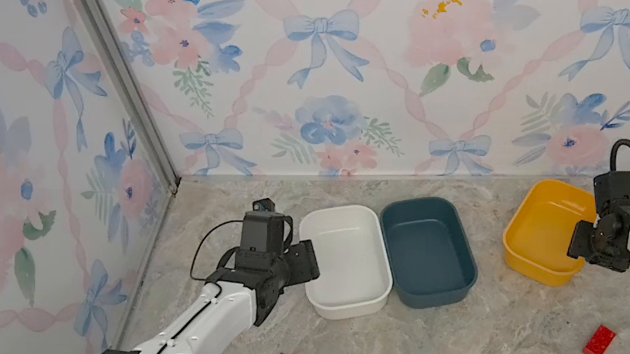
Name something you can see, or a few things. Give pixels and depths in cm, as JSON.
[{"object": "red lego brick", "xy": [598, 345], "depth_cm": 94.3}]
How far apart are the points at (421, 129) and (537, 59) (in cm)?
28.4
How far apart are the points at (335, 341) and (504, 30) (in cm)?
67.4
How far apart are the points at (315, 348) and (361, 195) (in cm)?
39.4
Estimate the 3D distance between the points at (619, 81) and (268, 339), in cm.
87.3
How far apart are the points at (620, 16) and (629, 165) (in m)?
0.398
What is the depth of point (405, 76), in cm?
106.2
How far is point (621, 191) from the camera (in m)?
0.815
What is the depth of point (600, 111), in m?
1.128
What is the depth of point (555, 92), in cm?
109.3
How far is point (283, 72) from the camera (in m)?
1.051
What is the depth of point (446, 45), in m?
1.010
